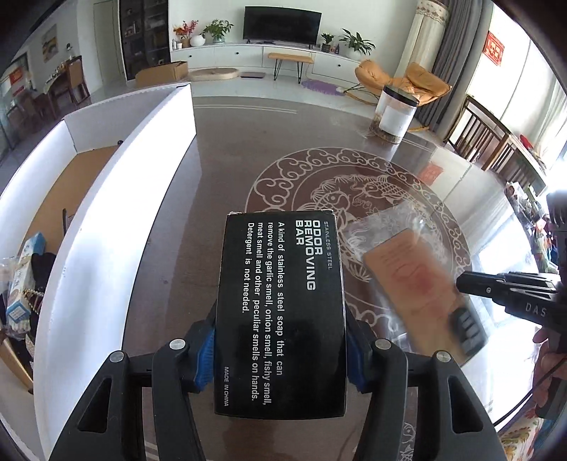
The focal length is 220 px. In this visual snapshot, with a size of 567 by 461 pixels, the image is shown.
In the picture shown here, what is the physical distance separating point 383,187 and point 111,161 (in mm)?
343

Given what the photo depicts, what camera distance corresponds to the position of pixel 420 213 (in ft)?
0.915

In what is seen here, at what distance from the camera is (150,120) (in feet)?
0.573

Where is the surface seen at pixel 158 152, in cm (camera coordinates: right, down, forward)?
(-13.8, -10.8, 20.7)

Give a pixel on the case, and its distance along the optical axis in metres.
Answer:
[415, 284], 0.215 metres

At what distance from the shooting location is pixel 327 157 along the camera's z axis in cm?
31.4

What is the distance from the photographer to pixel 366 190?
28.5cm

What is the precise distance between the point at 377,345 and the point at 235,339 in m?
0.059

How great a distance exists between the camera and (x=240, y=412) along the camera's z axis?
0.072 metres

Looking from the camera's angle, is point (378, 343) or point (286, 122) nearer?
point (378, 343)

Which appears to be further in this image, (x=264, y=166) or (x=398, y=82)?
(x=398, y=82)

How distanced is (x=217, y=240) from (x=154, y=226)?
0.079 meters

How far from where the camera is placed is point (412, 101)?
29.9 centimetres

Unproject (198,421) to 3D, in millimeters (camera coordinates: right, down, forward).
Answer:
(-65, 144, 128)

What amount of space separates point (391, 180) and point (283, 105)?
28.0 centimetres

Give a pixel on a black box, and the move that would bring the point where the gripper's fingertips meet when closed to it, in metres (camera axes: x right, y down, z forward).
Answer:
(280,301), offset (0.001, -0.010, -0.038)

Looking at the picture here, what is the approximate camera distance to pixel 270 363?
0.081 meters

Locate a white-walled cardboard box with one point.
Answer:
[117,199]

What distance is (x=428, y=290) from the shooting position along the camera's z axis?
213 mm

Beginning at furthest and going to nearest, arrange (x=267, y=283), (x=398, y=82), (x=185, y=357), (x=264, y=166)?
(x=398, y=82) > (x=264, y=166) > (x=267, y=283) > (x=185, y=357)
